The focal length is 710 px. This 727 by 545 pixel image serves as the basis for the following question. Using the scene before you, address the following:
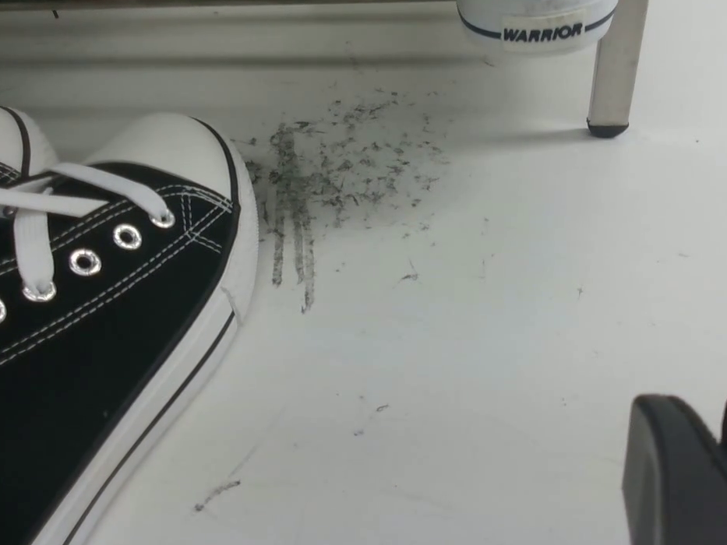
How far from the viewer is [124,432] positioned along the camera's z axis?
23.7 centimetres

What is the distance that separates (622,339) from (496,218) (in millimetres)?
90

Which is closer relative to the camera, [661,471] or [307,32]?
[661,471]

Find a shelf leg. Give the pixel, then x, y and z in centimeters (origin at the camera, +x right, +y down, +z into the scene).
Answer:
(615,61), at (12.2, -10.3, 33.8)

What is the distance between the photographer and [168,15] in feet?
1.757

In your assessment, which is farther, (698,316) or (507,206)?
(507,206)

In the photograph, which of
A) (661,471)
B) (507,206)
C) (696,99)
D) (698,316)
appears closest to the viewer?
(661,471)

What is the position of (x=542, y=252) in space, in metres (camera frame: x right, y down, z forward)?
(0.081, -0.009, 0.314)

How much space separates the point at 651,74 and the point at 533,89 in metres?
0.073

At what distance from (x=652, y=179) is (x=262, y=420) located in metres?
0.223

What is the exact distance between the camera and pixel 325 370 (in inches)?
10.96

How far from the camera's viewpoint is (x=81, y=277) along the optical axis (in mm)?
233

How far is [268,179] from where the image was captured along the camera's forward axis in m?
0.375

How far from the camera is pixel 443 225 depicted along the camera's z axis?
0.335m

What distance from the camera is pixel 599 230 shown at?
321 millimetres

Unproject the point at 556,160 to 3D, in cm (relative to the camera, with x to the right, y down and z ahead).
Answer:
(10.1, -5.9, 36.4)

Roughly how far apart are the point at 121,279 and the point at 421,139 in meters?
0.200

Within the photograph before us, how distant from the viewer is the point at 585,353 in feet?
0.887
